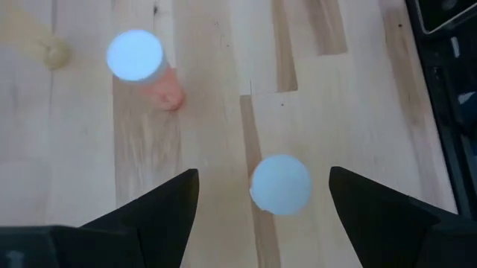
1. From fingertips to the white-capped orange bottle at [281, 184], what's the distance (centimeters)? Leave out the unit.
0.9
